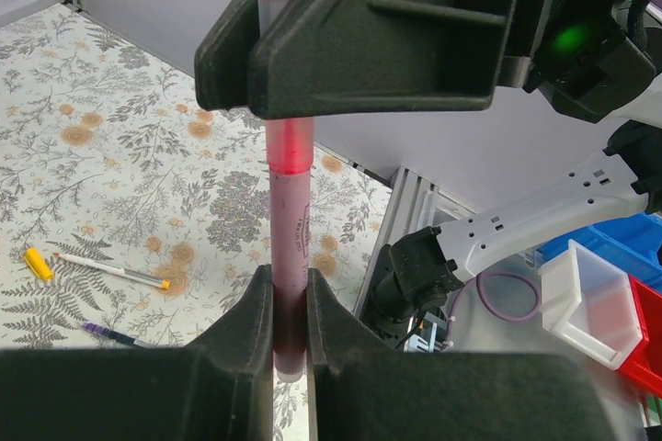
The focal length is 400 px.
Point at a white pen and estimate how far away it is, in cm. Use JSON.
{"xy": [126, 273], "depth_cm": 47.1}
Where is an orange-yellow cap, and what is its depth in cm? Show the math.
Position in the image: (36, 264)
Edges: (27, 250), (48, 279)
Apparent size = sqrt((48 - 27)**2 + (279 - 250)**2) = 36 px
Actual size ~ 4.2 cm
Distance = focal length * actual size / apparent size = 400 * 4.2 / 36 = 46.7 cm
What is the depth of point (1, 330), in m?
0.398
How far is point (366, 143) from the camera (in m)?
0.783
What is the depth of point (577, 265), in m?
0.709
